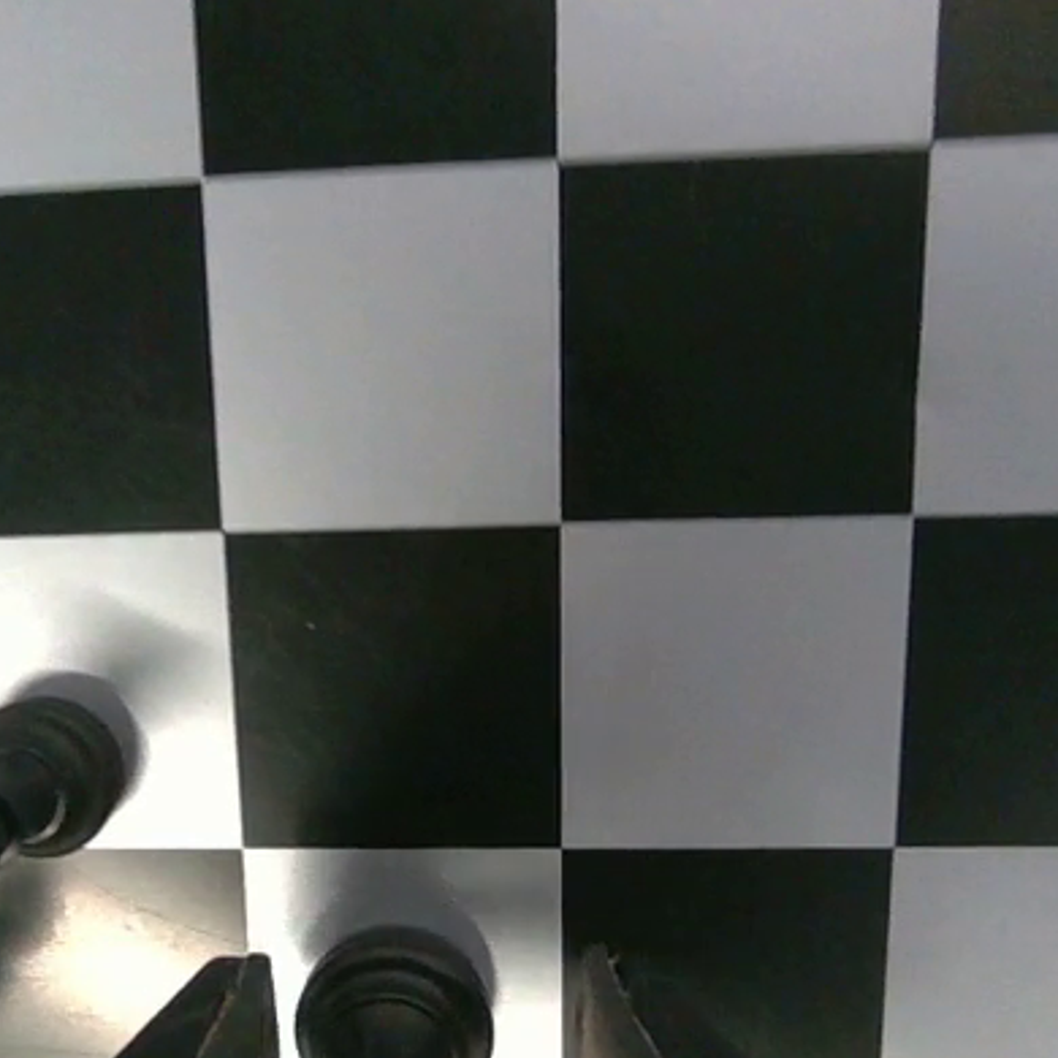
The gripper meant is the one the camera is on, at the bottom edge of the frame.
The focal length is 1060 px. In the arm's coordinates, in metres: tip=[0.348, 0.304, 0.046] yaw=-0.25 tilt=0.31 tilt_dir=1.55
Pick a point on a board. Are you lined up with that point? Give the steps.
Board: at (638, 467)
Where the gripper would land: (424, 1019)
Error right in the picture ~ 0.019 m
Error up in the picture ~ 0.049 m
Picture right, in the arm's axes = (cos(yaw), sin(yaw)) = (cos(-0.25), sin(-0.25)) = (0.969, -0.247)
Picture up, in the arm's axes = (-sin(yaw), cos(yaw)) = (0.247, 0.969)
Move = error right * picture right + error up * picture up = 0.019 * (0.969, -0.247) + 0.049 * (0.247, 0.969) = (0.031, 0.043) m
Target = tip + move = (0.348, 0.304) + (0.031, 0.043) = (0.379, 0.347) m
Distance to move = sqrt(0.031**2 + 0.043**2) = 0.053 m
Lined up (within 0.02 m)? 0.053 >= 0.02, so no
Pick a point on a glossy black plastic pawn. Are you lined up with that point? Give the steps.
Glossy black plastic pawn: at (42, 785)
Where the gripper would land: (424, 1019)
Error right in the picture ~ -0.034 m
Error up in the picture ~ 0.021 m
Picture right, in the arm's axes = (cos(yaw), sin(yaw)) = (cos(-0.25), sin(-0.25)) = (0.969, -0.247)
Picture up, in the arm's axes = (-sin(yaw), cos(yaw)) = (0.247, 0.969)
Move = error right * picture right + error up * picture up = -0.034 * (0.969, -0.247) + 0.021 * (0.247, 0.969) = (-0.028, 0.029) m
Target = tip + move = (0.348, 0.304) + (-0.028, 0.029) = (0.320, 0.333) m
Distance to move = sqrt((-0.028)**2 + 0.029**2) = 0.040 m
Lined up (within 0.02 m)? 0.040 >= 0.02, so no
